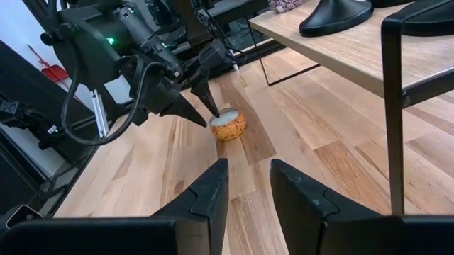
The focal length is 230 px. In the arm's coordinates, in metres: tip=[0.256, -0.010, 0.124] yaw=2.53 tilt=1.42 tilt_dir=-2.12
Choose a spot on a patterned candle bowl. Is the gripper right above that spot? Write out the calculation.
Patterned candle bowl: pixel (228, 126)
Spot straight below the gripper: below the image
Offset right in the image ≈ -0.060 m
Offset up in the image ≈ 0.250 m
Image right, in the arm's axes = (cos(yaw), sin(yaw)) = (cos(2.53), sin(2.53)) = (-0.819, 0.574)
Image up, in the arm's axes = (-sin(yaw), cos(yaw)) = (-0.574, -0.819)
Move = offset right * image right + offset up * image up = -0.060 * (-0.819, 0.574) + 0.250 * (-0.574, -0.819) = (-0.094, -0.239) m
Goal = tip + move = (0.256, -0.010) + (-0.094, -0.239) = (0.162, -0.249) m
Length of the move = sqrt((-0.094)^2 + (-0.239)^2) = 0.257 m
Lined up (within 0.02 m)? 0.257 >= 0.02, so no
